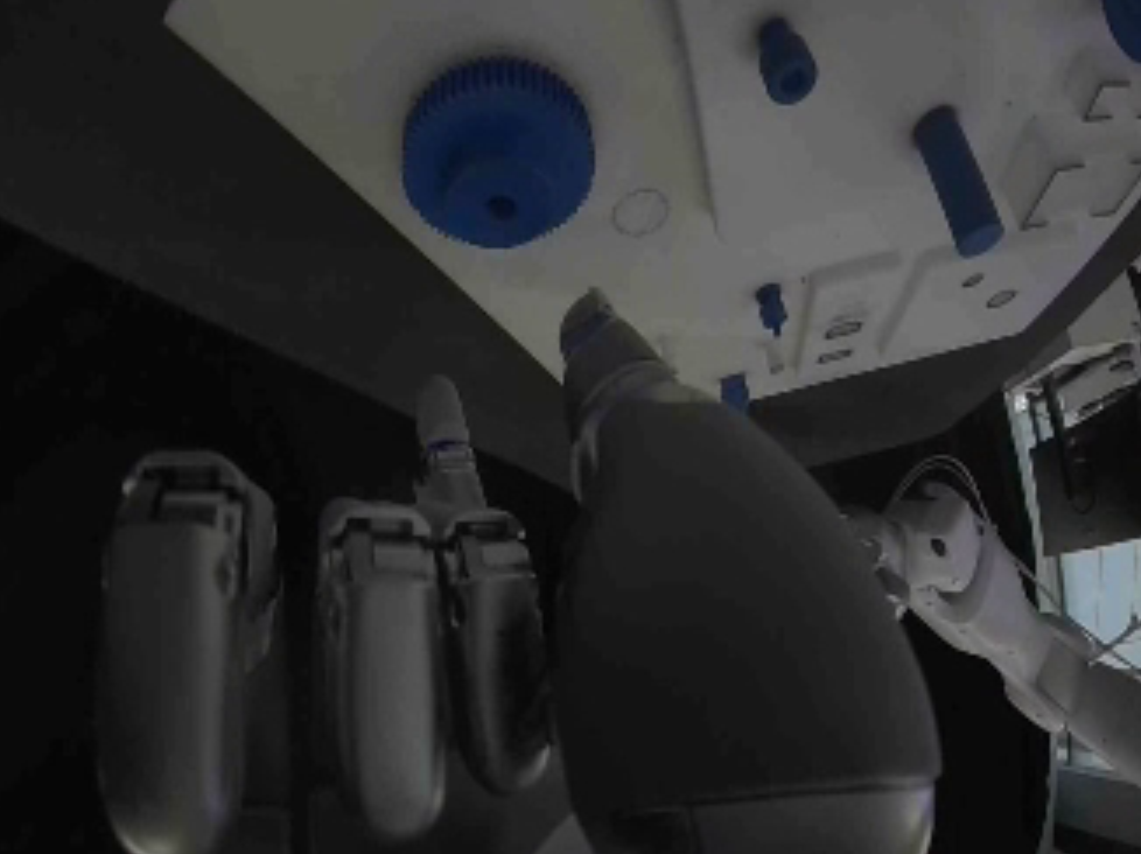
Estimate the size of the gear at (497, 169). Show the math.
Real size ≈ 5.1 cm
Edges: (497, 57), (497, 250)
Size in pixels = 250 − 57 = 193 px
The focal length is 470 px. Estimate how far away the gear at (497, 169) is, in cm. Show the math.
Distance = focal length × real size ÷ size in pixels = 470 × 5.1 ÷ 193 = 12.4 cm
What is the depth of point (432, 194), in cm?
13.3
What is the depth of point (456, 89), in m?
0.110
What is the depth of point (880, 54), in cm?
9.3
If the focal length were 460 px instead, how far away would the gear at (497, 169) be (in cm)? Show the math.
Distance = focal length × real size ÷ size in pixels = 460 × 5.1 ÷ 193 = 12.2 cm
